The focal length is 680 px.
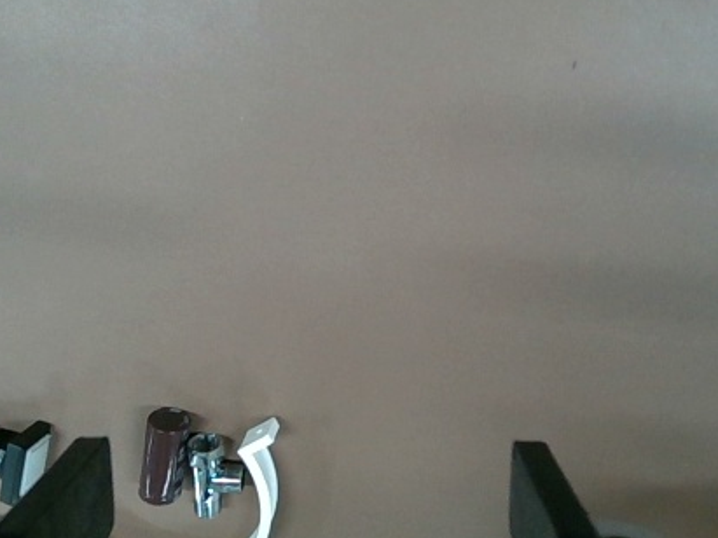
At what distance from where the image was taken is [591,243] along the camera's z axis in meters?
0.433

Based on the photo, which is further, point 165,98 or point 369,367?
point 369,367

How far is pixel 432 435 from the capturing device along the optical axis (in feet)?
1.581

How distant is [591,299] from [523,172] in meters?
0.097

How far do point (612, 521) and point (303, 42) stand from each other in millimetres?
395

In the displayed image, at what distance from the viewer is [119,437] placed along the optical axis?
49.4cm

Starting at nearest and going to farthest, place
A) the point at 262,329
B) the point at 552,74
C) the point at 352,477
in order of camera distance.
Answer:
the point at 552,74 → the point at 262,329 → the point at 352,477

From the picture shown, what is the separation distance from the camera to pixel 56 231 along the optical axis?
17.60 inches

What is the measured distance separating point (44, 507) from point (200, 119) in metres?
0.330

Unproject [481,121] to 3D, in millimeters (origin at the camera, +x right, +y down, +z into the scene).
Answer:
(75, -91, 412)

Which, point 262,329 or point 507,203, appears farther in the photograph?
point 262,329

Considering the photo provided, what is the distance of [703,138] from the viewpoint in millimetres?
409

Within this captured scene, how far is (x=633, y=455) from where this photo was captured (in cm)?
48.0

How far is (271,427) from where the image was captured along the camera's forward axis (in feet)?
1.549

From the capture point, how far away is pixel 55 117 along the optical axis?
1.388ft

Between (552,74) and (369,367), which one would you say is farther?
(369,367)

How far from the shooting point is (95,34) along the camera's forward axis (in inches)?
15.96

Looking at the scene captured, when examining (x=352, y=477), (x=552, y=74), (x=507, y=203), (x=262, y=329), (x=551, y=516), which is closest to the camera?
(x=551, y=516)

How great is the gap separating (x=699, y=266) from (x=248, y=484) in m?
0.343

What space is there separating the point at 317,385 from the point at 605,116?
0.257 meters

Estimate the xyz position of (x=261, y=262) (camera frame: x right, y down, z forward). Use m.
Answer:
(-0.065, -0.005, 0.447)

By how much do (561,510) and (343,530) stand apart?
417 mm

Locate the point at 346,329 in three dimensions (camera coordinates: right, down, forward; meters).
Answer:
(-0.008, 0.040, 0.459)
